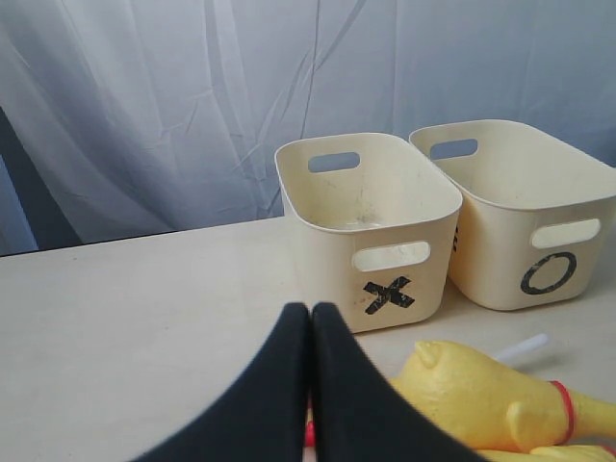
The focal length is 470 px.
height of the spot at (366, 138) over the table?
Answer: about 137 millimeters
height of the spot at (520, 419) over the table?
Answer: about 89 millimeters
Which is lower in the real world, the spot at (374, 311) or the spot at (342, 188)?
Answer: the spot at (374, 311)
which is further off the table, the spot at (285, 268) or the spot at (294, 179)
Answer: the spot at (294, 179)
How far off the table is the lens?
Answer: about 382 millimeters
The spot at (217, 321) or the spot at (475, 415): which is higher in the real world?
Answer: the spot at (475, 415)
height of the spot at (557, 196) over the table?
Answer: about 80 millimeters
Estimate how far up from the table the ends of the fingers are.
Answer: about 295 millimeters
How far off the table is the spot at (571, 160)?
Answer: about 129 millimeters
